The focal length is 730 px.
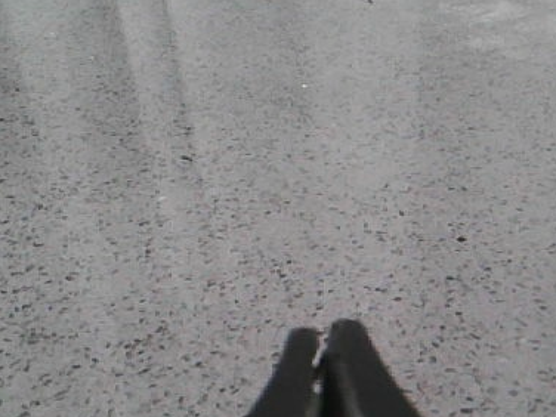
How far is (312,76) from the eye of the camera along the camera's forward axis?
1.336 ft

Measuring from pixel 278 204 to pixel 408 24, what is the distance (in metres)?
0.24

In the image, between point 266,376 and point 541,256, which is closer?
point 266,376

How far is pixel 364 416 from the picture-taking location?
0.09 metres

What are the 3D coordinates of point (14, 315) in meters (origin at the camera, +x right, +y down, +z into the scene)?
(-0.083, 0.034, 0.238)

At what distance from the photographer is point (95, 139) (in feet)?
1.12

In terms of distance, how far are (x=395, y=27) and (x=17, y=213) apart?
0.29 metres

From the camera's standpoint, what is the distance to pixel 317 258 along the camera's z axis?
0.853 feet

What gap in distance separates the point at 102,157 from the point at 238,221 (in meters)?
0.08

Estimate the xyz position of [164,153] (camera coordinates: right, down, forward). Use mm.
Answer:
(-51, -25, 330)

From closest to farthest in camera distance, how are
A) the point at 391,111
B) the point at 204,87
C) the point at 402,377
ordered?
the point at 402,377, the point at 391,111, the point at 204,87

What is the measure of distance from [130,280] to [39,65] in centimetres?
21.8

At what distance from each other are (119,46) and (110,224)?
0.20 m

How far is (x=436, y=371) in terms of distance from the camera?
21.2 cm

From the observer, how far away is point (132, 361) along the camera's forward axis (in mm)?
219

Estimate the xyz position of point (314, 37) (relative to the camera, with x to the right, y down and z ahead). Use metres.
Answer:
(0.023, -0.109, 0.461)

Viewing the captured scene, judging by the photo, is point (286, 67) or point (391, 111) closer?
point (391, 111)

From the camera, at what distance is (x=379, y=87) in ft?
1.28

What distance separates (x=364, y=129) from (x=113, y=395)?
0.19 m

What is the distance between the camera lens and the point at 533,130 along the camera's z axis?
0.34 m

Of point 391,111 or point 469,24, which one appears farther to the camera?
point 469,24

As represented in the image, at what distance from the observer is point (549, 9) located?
508 millimetres

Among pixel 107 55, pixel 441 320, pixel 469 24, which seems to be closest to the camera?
pixel 441 320
